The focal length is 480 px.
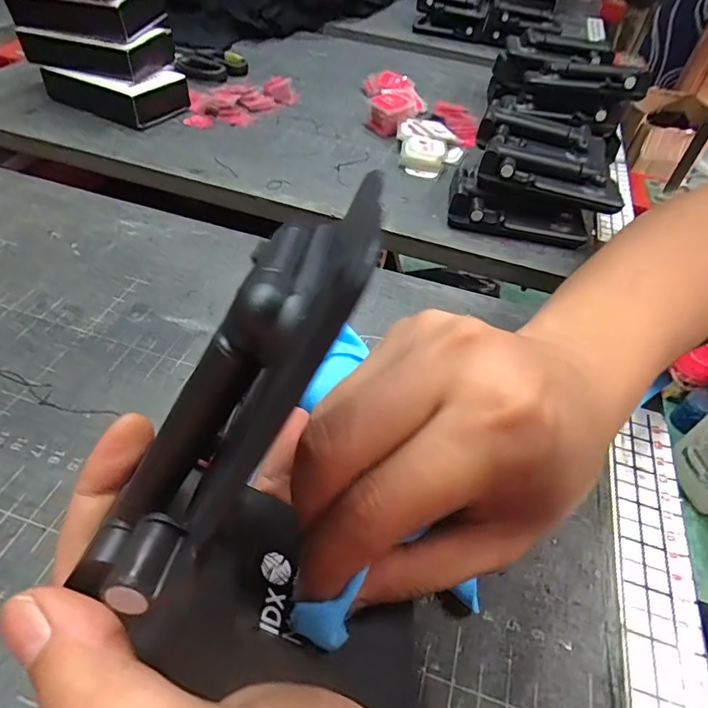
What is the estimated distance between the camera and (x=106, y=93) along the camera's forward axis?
424mm

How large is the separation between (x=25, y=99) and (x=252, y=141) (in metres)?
0.23

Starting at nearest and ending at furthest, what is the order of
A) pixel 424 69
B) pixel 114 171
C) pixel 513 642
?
pixel 513 642 → pixel 114 171 → pixel 424 69

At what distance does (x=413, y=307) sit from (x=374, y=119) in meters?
0.27

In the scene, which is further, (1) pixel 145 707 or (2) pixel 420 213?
(2) pixel 420 213

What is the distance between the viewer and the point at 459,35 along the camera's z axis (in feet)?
2.36

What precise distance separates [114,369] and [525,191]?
30.6 cm

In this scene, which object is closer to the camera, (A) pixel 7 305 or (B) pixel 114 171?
(A) pixel 7 305

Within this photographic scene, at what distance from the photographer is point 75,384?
0.25 meters

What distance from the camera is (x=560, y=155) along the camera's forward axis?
393 mm

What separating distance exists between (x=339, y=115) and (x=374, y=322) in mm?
309

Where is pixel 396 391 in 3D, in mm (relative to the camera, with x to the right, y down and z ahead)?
(12, 10, 131)

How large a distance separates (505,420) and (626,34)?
6.713 feet

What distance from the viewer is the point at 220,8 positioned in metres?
0.65

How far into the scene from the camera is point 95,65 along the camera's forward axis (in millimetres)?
425

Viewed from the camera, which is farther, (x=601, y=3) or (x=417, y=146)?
(x=601, y=3)

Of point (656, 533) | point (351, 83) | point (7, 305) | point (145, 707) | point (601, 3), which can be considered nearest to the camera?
point (145, 707)

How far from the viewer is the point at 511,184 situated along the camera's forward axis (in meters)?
0.36

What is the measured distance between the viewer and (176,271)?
31.4cm

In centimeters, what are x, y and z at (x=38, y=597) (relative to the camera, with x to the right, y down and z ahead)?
(-7.0, 5.4, 10.6)

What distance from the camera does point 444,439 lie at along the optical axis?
12.3cm

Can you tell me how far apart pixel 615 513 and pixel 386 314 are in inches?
6.39

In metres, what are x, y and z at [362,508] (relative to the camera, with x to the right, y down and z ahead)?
(0.002, 0.040, 0.124)
